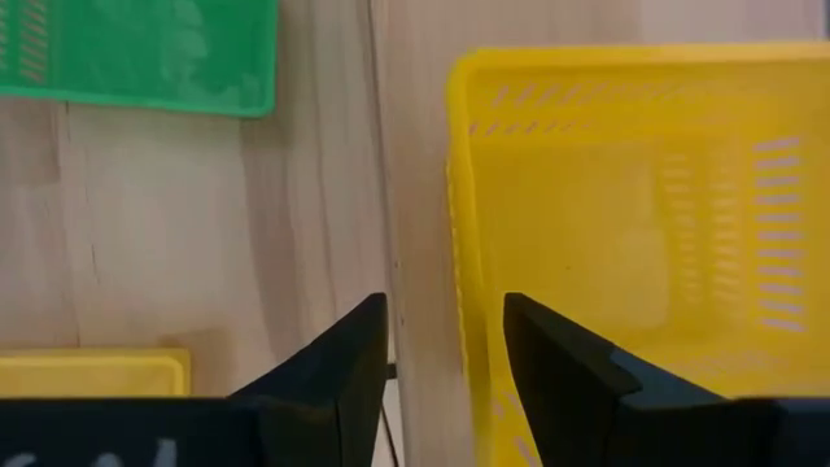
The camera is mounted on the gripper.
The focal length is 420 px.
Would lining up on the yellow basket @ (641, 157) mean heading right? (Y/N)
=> Y
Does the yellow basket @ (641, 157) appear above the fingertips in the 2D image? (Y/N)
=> Y.
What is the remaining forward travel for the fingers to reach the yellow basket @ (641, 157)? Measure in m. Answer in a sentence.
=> In the pointing direction, the distance still to close between the jaws and the yellow basket @ (641, 157) is 0.077 metres.
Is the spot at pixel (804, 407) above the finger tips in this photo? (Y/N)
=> N.
